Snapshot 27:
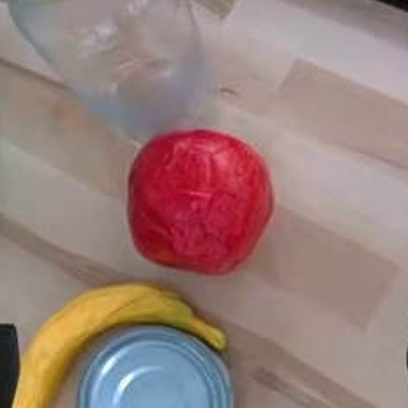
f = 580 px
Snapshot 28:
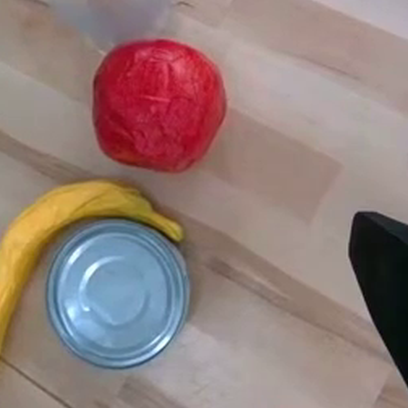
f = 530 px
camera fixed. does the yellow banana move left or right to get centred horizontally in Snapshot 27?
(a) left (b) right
b
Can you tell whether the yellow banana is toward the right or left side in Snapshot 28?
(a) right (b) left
b
